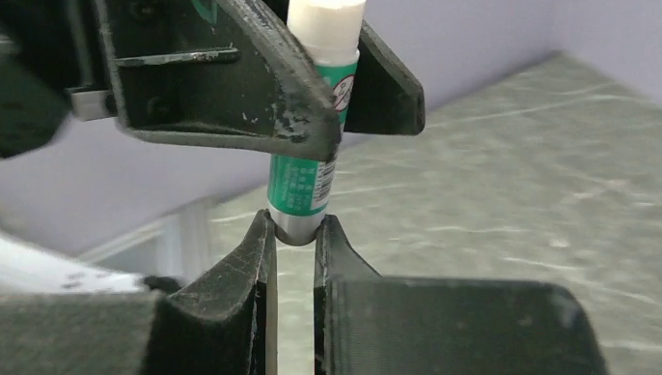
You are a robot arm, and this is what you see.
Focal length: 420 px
Comparing the point at [456, 130] and the point at [452, 284], the more distant object is the point at [456, 130].
Out of the point at [285, 121] and the point at [513, 172], closest to the camera is the point at [285, 121].
The point at [111, 16] lies at a distance from the point at [536, 120] of about 26.7 inches.
Comparing the point at [111, 16] and the point at [536, 120], the smaller distance from the camera belongs to the point at [111, 16].
The point at [252, 252] appears at a camera distance of 4.1 inches.
Measured point to point, the point at [513, 172] and the point at [252, 252] are 23.0 inches apart.
The Euclidean distance from the point at [452, 284] to the point at [285, 121] measures 2.8 inches.
